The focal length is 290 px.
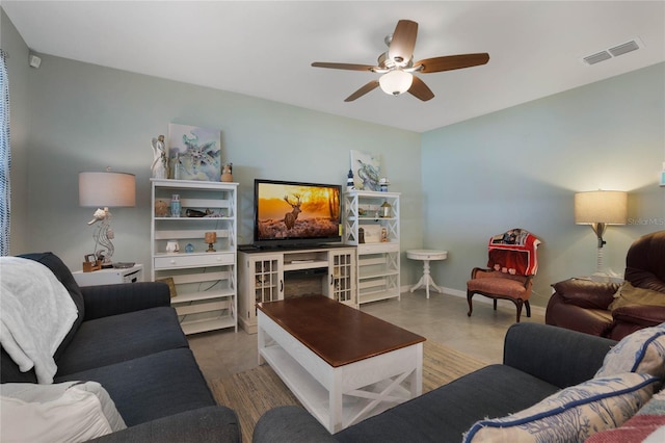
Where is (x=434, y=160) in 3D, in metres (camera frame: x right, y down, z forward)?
(1.69, -1.00, 4.73)

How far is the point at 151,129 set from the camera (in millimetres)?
2902

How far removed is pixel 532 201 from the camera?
11.7 ft

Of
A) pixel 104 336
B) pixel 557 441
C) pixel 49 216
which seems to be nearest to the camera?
pixel 557 441

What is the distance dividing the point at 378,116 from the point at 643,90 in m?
2.72

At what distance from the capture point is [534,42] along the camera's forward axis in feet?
7.64

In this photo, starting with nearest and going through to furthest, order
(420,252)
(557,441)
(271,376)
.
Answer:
(557,441) → (271,376) → (420,252)

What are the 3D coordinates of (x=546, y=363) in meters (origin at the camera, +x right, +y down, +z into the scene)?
(0.94, 0.62, 1.26)

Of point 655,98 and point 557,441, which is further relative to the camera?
point 655,98

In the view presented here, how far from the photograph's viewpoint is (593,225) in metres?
2.92

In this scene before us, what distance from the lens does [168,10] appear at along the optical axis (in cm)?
198

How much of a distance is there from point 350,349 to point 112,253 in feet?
8.06

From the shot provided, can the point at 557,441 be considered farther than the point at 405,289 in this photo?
No

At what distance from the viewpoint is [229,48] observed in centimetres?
242

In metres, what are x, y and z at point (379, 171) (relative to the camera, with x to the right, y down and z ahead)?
(0.74, -0.78, 4.46)

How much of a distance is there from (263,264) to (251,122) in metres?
1.69

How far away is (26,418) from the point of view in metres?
0.54

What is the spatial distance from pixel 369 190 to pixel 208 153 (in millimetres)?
2173

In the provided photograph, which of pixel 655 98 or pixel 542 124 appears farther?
pixel 542 124

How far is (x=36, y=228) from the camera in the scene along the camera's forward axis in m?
2.46

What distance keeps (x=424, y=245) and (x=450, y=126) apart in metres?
1.97

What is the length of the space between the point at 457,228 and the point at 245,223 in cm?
310

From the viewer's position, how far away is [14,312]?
1.07 metres
